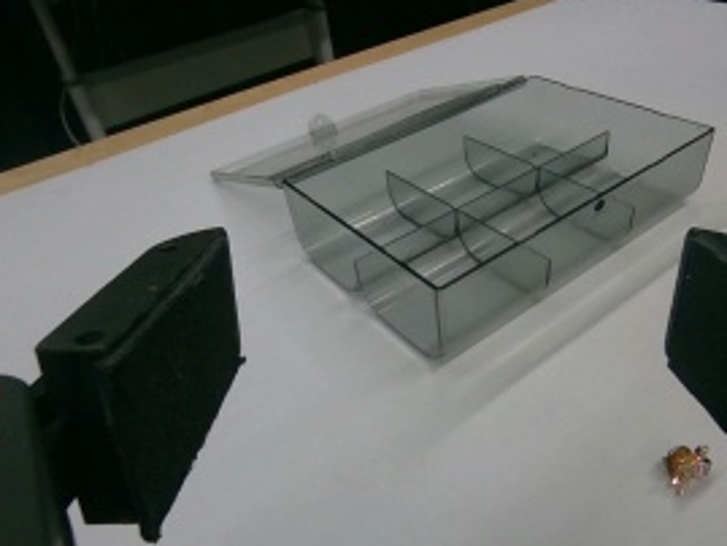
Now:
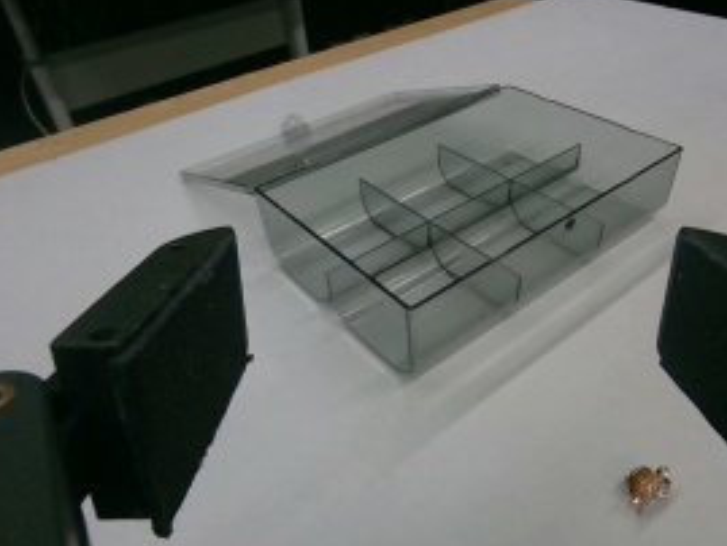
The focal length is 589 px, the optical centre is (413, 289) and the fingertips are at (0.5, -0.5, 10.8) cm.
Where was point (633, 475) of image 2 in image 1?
[672, 454]
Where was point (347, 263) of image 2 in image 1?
[377, 250]
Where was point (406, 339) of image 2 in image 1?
[436, 325]
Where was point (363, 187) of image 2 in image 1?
[390, 180]
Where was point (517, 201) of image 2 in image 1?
[545, 189]
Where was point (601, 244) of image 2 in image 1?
[632, 229]
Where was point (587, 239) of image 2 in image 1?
[618, 224]
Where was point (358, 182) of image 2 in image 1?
[385, 174]
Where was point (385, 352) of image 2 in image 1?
[414, 338]
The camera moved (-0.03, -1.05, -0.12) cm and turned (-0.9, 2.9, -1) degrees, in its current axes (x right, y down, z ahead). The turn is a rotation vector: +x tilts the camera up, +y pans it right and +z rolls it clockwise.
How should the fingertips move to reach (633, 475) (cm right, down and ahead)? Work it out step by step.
Same point in image 1: (672, 454)
Lens distortion: small
Without the rotation = (672, 454) rotated by (0.9, -2.9, 1) degrees = (633, 445)
Shift in y = 445 - 475 = -30 px
Pixels from centre = 445 - 289 = 156 px
Depth = (focal length * move down - pixels from centre * move ahead) / shift = (589 * (-1.05) - 156 * (-0.12)) / (-30) = (-618.45 - (-18.72)) / (-30) = -599.73 / (-30) = 20.0 cm
Right of the camera = (x - centre x) * depth / focal length = (633 - 413) * 20.0 / 589 = 7.5 cm
Down from the camera = (y - centre y) * depth / focal length = (475 - 289) * 20.0 / 589 = 6.3 cm
From the fingertips = (right, down, depth) - fingertips = (7.5, 6.3, 20.0) - (0.5, -0.5, 10.8) = (7.0, 6.8, 9.2) cm
Is that point where the fingertips would close? no
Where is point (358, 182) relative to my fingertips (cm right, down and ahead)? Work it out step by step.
Same point in image 1: (385, 174)
Lens distortion: small
Without the rotation = (385, 174) rotated by (0.9, -2.9, 1) degrees = (357, 163)
Shift in y = 163 - 182 = -19 px
Pixels from centre = 163 - 289 = -126 px
Depth = (focal length * move down - pixels from centre * move ahead) / shift = (589 * (-1.05) - (-126) * (-0.12)) / (-19) = (-618.45 - 15.12) / (-19) = -633.57 / (-19) = 33.3 cm
Right of the camera = (x - centre x) * depth / focal length = (358 - 413) * 33.3 / 589 = -3.1 cm
Down from the camera = (y - centre y) * depth / focal length = (182 - 289) * 33.3 / 589 = -6.0 cm
From the fingertips = (right, down, depth) - fingertips = (-3.1, -6.0, 33.3) - (0.5, -0.5, 10.8) = (-3.6, -5.5, 22.5) cm
Is that point where the fingertips would close? no
